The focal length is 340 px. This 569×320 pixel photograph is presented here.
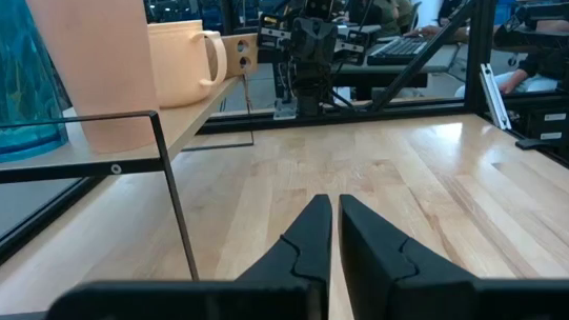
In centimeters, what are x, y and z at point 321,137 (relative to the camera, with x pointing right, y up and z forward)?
(7.5, 4.6, 68.6)

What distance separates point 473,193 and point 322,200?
40.4 cm

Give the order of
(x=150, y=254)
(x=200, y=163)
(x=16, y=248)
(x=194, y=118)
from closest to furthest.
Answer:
(x=194, y=118) → (x=150, y=254) → (x=16, y=248) → (x=200, y=163)

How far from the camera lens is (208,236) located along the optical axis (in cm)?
41.4

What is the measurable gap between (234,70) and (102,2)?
33.6 cm

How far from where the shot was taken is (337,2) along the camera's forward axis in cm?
56.3

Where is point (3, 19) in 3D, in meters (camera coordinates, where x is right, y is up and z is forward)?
(-0.208, 0.105, 0.261)

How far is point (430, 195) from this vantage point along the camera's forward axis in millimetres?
439

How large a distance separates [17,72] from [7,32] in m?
0.029

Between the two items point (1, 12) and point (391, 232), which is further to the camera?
point (1, 12)

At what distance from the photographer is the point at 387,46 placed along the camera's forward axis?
112.0cm

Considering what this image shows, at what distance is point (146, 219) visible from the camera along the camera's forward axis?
46.8 centimetres

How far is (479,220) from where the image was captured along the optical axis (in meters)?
0.377

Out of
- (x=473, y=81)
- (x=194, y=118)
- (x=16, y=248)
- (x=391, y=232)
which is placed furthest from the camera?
(x=473, y=81)

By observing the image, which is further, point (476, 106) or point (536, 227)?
point (476, 106)

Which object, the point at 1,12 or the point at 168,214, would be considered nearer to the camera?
the point at 1,12

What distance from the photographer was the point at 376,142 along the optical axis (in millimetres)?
630

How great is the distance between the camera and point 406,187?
18.27 inches

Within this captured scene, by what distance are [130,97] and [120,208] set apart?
28.8 centimetres

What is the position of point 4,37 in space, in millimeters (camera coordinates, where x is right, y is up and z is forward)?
(-210, 92, 264)

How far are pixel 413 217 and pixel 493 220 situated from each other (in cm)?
8.7

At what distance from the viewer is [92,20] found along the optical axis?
23.3cm

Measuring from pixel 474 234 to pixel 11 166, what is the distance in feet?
1.405
